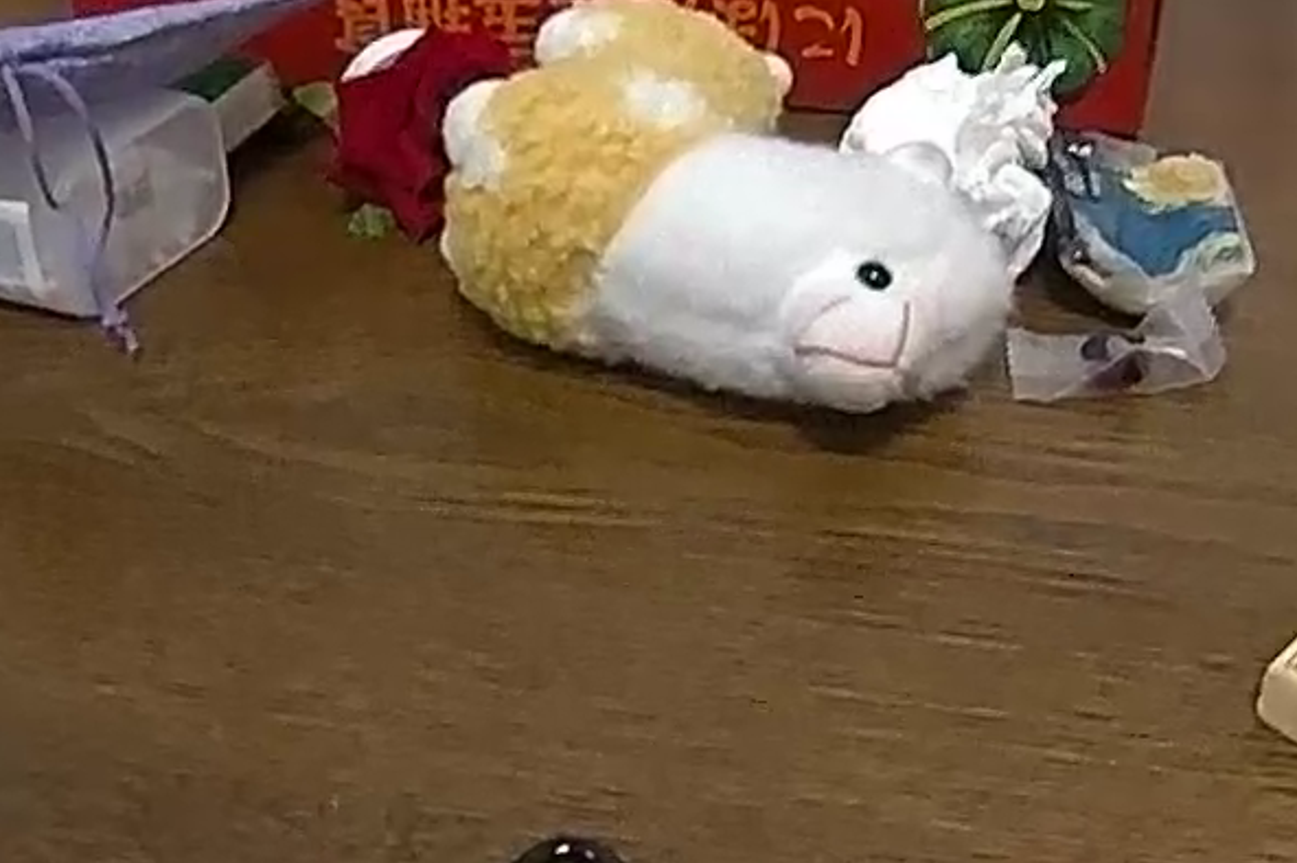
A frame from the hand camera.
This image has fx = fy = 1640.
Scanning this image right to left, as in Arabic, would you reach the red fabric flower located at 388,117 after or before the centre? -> after
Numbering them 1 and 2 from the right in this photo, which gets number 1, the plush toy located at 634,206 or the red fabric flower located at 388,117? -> the plush toy
